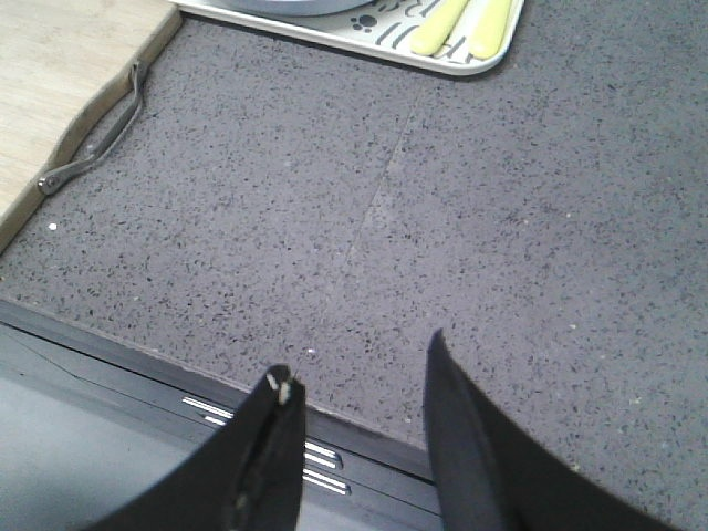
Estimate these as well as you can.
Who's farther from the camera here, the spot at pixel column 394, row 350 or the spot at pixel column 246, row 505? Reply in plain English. Comparing the spot at pixel column 246, row 505 and the spot at pixel column 394, row 350, the more distant object is the spot at pixel column 394, row 350.
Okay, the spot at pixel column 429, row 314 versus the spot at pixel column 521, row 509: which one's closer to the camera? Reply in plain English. When the spot at pixel column 429, row 314 and the spot at pixel column 521, row 509 are compared by distance to the camera, the closer is the spot at pixel column 521, row 509.
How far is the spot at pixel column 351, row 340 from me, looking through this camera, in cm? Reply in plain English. Looking through the camera, the spot at pixel column 351, row 340 is about 28.9 cm away.
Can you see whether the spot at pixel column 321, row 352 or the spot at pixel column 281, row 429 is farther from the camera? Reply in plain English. Comparing the spot at pixel column 281, row 429 and the spot at pixel column 321, row 352, the more distant object is the spot at pixel column 321, row 352.
